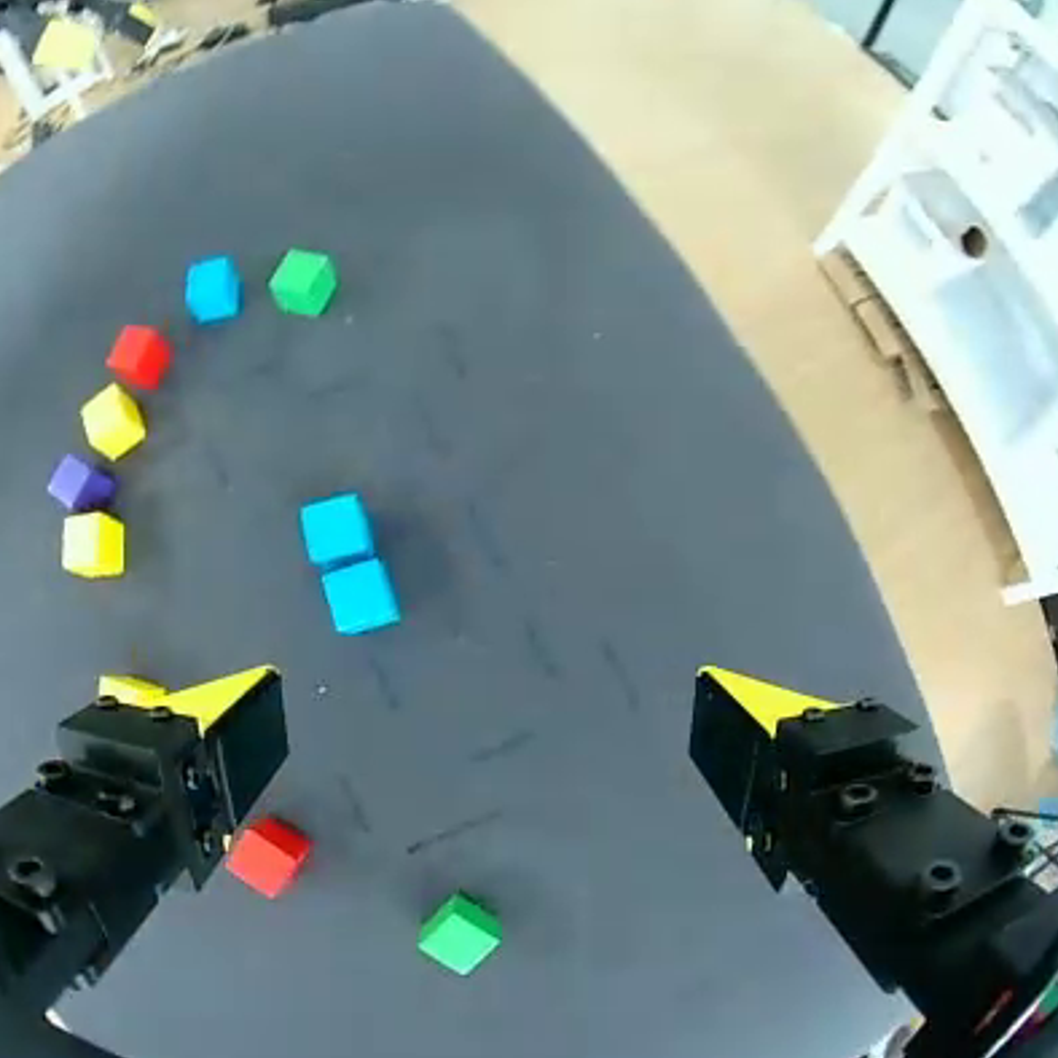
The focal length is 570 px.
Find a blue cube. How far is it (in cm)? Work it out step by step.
Position in the image: (358, 592)
Endpoints: (350, 568), (371, 630)
Span in the image = sqrt((371 - 350)**2 + (630 - 568)**2) = 65 px
Physical span ~ 3.2 cm
Distance from the camera = focal length * physical span / span in the image = 570 * 3.2 / 65 = 28.1 cm
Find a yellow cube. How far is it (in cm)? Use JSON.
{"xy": [111, 417], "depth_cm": 29.5}
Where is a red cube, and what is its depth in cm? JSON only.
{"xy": [143, 350], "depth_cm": 31.2}
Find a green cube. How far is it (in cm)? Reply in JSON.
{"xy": [304, 283], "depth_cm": 33.4}
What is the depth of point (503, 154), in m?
0.418
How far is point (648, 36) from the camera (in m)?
1.690
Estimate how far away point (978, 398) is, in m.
1.050
